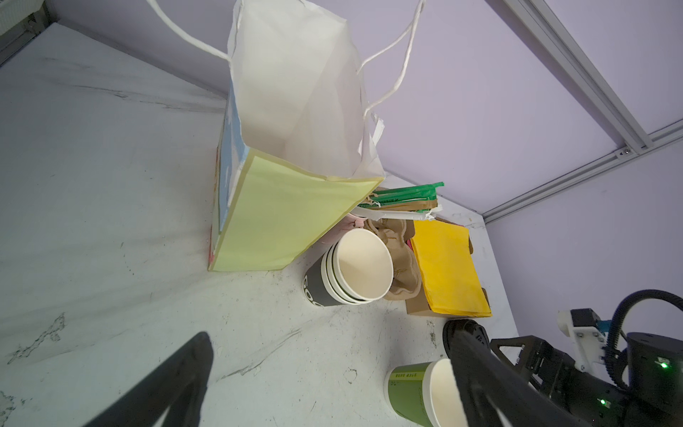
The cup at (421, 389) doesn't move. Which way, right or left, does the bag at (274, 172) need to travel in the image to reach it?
right
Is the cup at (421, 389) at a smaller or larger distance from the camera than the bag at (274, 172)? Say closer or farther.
farther
